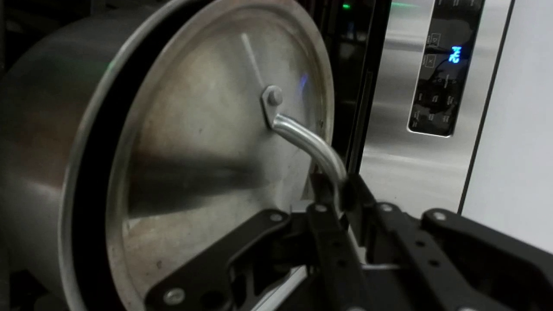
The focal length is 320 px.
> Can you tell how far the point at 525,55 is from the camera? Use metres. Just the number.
0.471
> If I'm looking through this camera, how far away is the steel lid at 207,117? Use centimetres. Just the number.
14.7
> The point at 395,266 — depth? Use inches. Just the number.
3.8
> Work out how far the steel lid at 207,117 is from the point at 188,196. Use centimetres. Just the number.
3.9
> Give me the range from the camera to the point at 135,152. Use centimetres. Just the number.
12.4
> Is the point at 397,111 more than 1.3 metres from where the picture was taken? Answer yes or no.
No.
